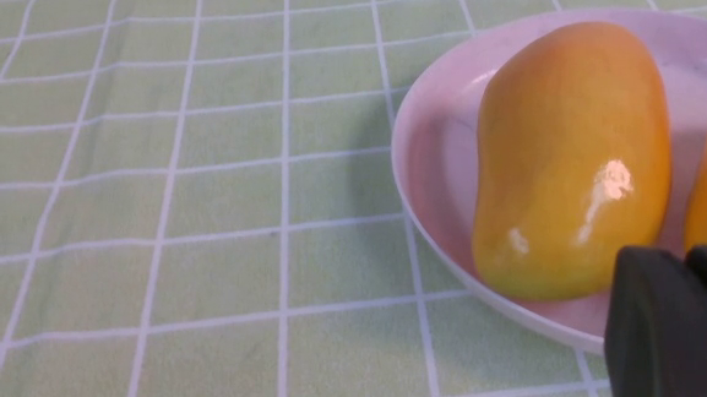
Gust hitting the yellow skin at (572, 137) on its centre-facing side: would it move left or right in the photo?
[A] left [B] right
B
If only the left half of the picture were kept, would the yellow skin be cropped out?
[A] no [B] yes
B
